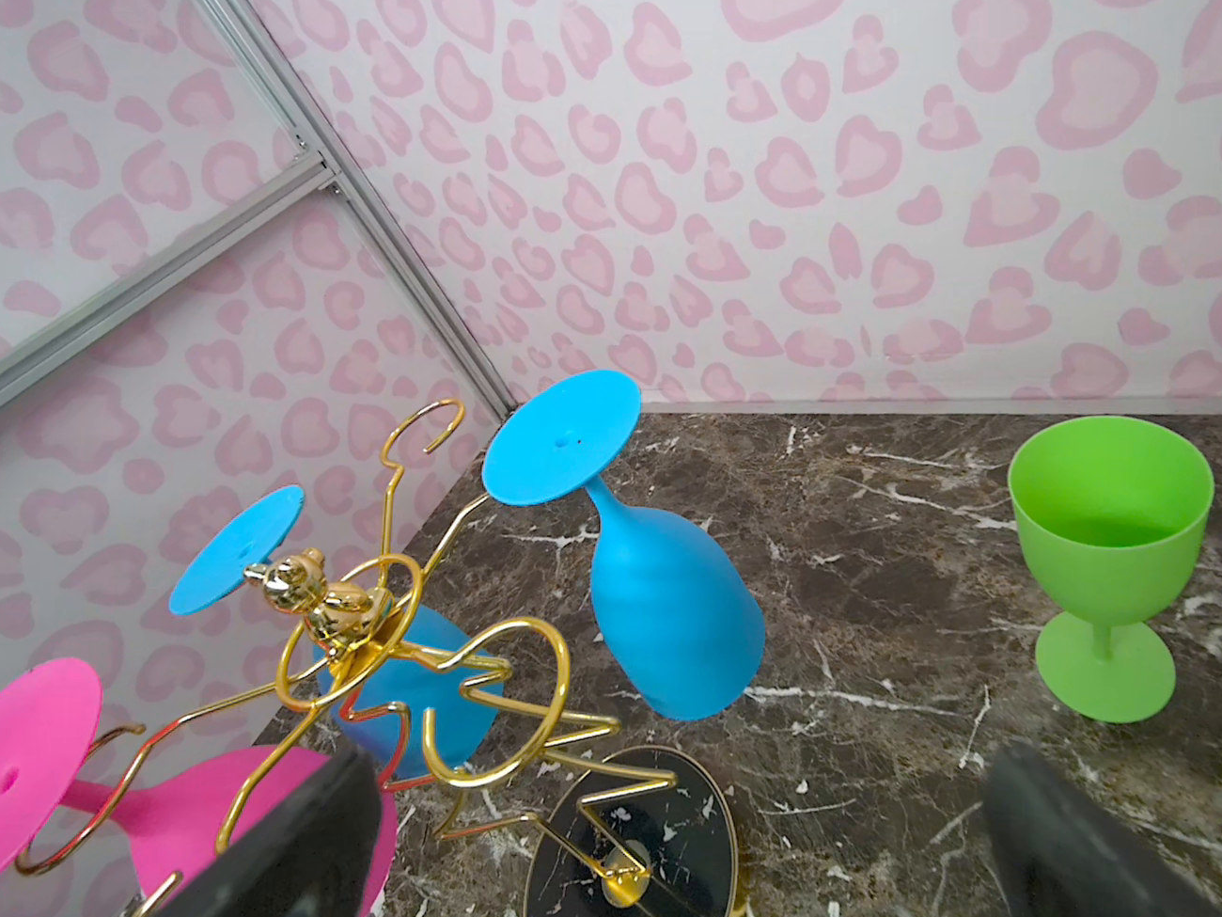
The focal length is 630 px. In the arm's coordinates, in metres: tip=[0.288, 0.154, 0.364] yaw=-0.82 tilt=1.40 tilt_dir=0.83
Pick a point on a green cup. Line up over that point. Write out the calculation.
Green cup: pixel (1111, 483)
Where the gripper would land: below the picture
Error right in the picture ≈ 0.167 m
Error up in the picture ≈ 0.212 m
Picture right, in the arm's axes = (cos(yaw), sin(yaw)) = (cos(-0.82), sin(-0.82)) = (0.682, -0.731)
Picture up, in the arm's axes = (-sin(yaw), cos(yaw)) = (0.731, 0.682)
Move = error right × picture right + error up × picture up = 0.167 × (0.682, -0.731) + 0.212 × (0.731, 0.682) = (0.269, 0.023) m
Target = tip + move = (0.288, 0.154) + (0.269, 0.023) = (0.557, 0.177) m
Length of the move = √(0.269² + 0.023²) = 0.270 m
Lined up already (within 0.02 m)? 0.270 ≥ 0.02, so no
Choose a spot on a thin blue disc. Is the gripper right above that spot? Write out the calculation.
Thin blue disc: pixel (259, 527)
Where the gripper would land: below the picture
Error right in the picture ≈ -0.253 m
Error up in the picture ≈ 0.187 m
Picture right, in the arm's axes = (cos(yaw), sin(yaw)) = (cos(-0.82), sin(-0.82)) = (0.682, -0.731)
Picture up, in the arm's axes = (-sin(yaw), cos(yaw)) = (0.731, 0.682)
Move = error right × picture right + error up × picture up = -0.253 × (0.682, -0.731) + 0.187 × (0.731, 0.682) = (-0.036, 0.312) m
Target = tip + move = (0.288, 0.154) + (-0.036, 0.312) = (0.252, 0.466) m
Length of the move = √((-0.036)² + 0.312²) = 0.314 m
Lined up (within 0.02 m)? 0.314 ≥ 0.02, so no
